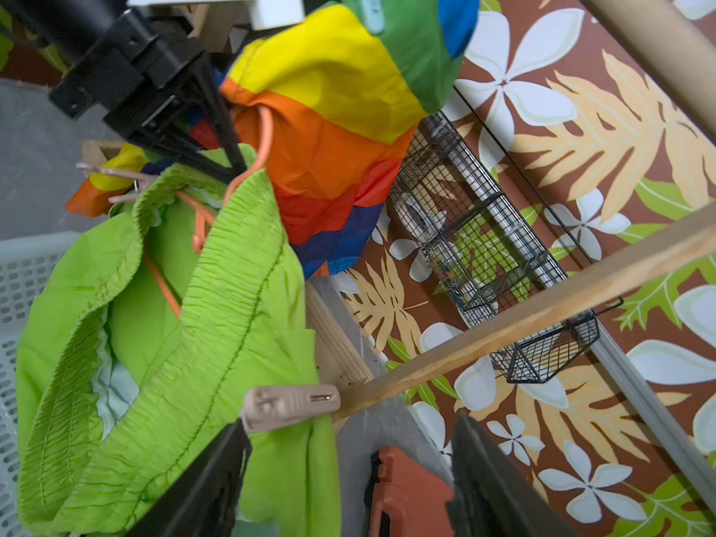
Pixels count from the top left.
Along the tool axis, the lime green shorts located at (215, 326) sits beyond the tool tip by 9.7 cm.
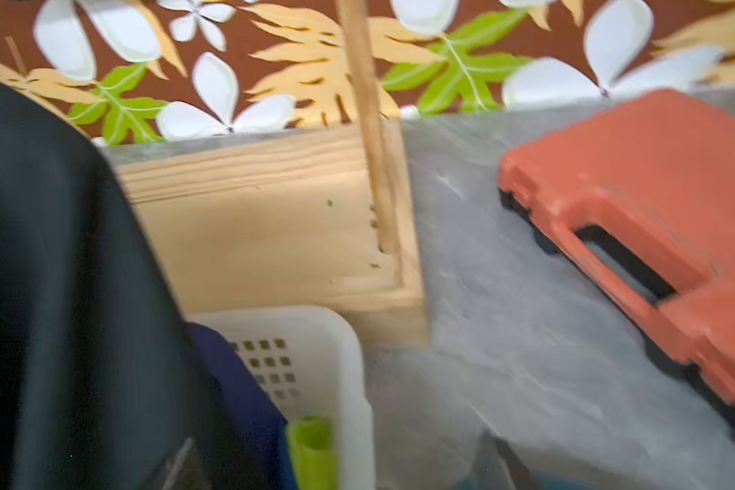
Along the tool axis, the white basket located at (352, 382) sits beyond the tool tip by 12.8 cm.
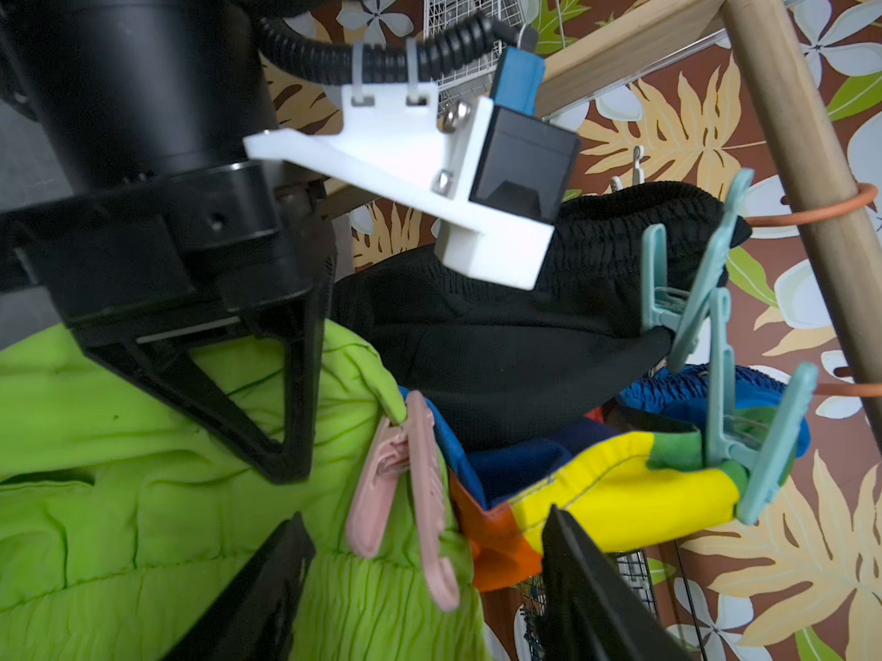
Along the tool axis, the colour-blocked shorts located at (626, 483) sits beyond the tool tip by 3.1 cm.
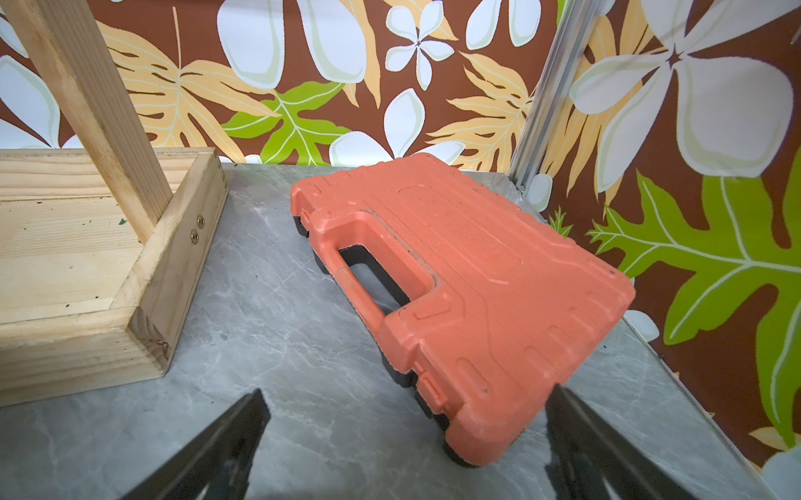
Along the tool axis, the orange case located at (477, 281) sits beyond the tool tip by 11.0 cm.
